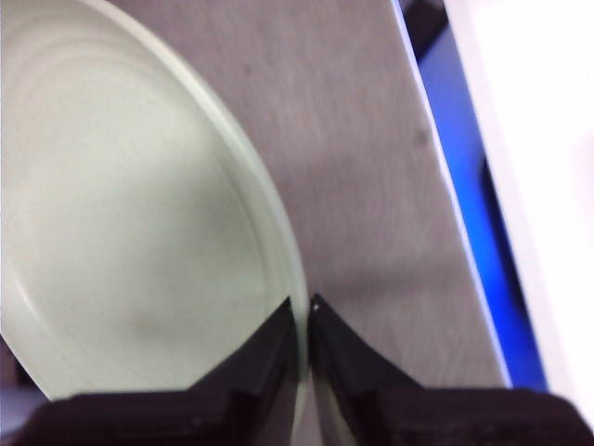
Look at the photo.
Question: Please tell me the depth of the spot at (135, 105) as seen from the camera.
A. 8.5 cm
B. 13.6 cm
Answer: B.

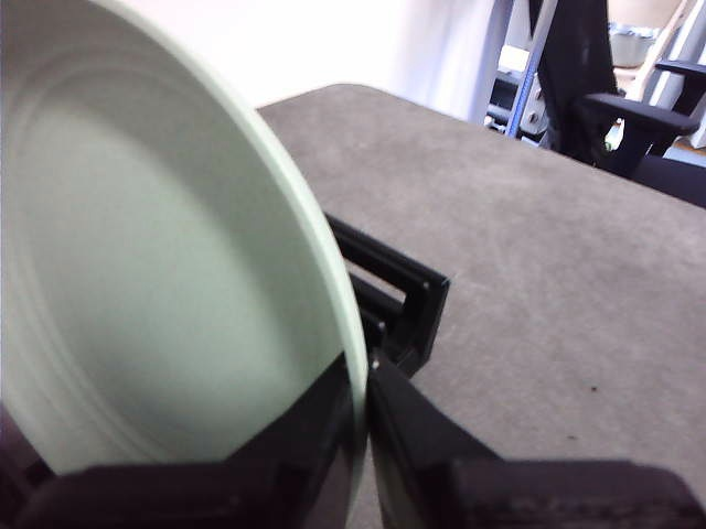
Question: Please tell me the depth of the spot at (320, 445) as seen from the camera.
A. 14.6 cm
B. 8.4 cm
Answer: B.

